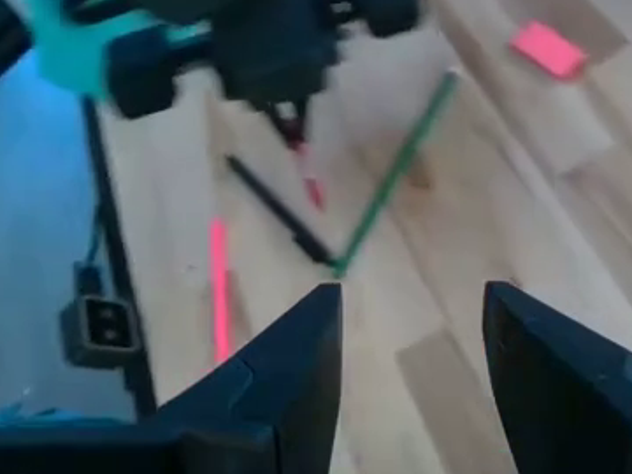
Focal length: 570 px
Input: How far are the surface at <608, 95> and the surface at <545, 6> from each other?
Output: 8.2 centimetres
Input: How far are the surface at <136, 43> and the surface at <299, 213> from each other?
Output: 16.3 centimetres
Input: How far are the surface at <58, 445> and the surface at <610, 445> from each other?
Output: 5.5 centimetres
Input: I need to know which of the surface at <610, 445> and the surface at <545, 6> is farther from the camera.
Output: the surface at <545, 6>
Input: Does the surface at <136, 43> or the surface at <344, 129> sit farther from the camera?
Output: the surface at <344, 129>
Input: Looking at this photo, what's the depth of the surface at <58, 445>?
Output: 3.6 centimetres
